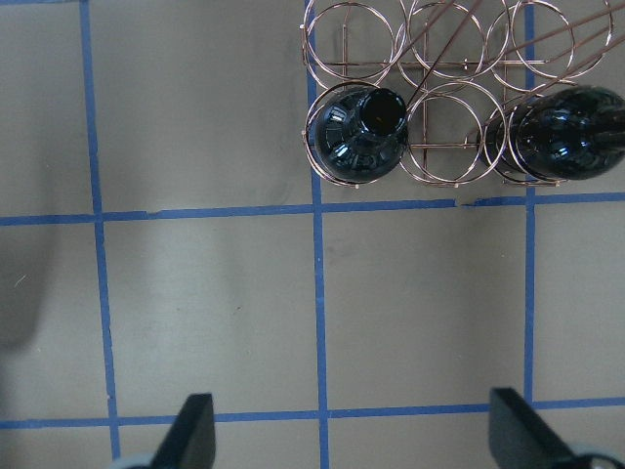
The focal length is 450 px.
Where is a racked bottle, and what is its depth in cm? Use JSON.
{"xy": [361, 127], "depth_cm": 24.5}
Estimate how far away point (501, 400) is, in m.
0.136
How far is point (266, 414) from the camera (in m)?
0.525
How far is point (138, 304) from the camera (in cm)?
51.2
